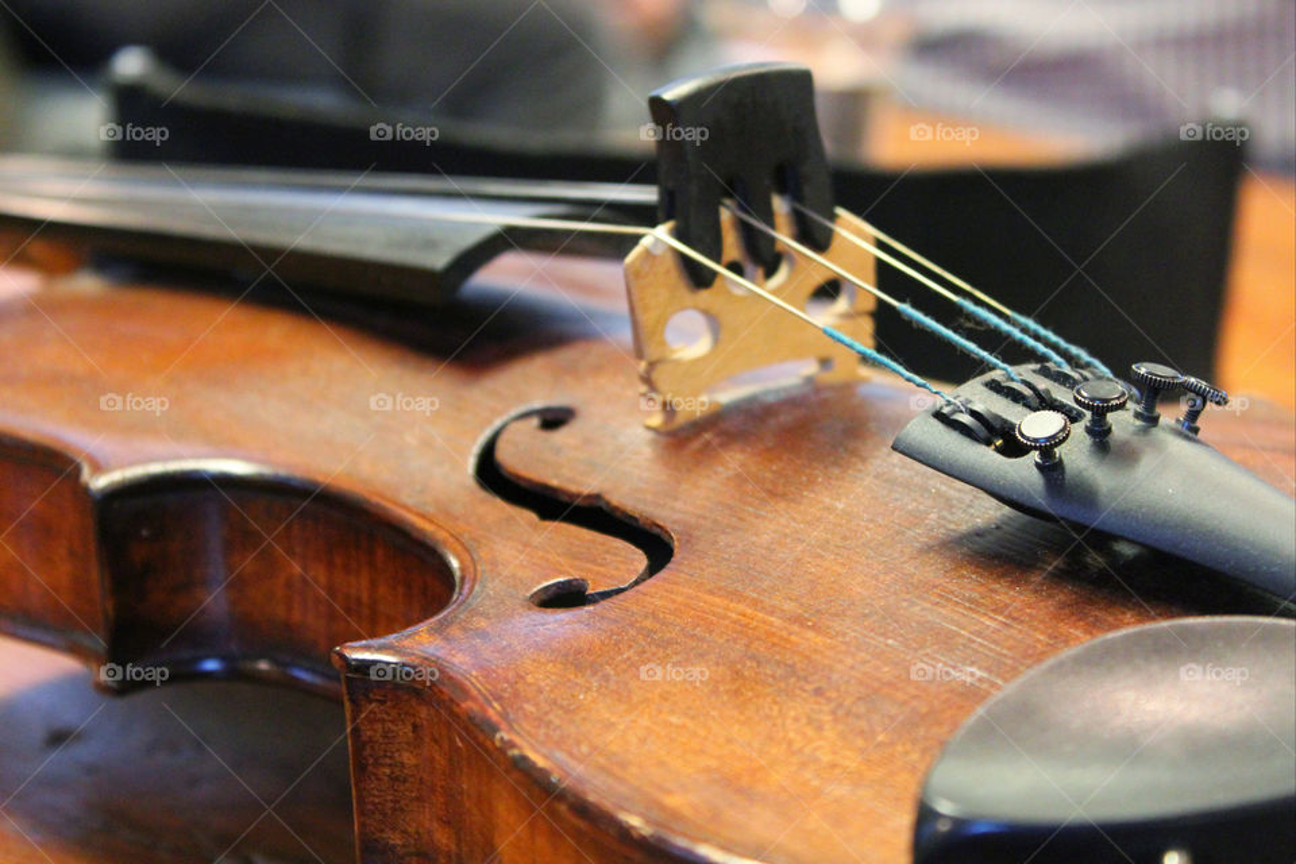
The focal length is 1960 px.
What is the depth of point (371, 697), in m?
0.255
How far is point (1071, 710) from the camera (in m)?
0.221
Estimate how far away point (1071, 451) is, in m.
0.264
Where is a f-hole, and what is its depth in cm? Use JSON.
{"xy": [570, 516], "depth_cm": 29.8}
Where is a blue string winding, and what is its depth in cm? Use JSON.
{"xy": [884, 362], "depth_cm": 28.9}
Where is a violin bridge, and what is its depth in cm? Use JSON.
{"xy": [744, 323], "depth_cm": 32.5}
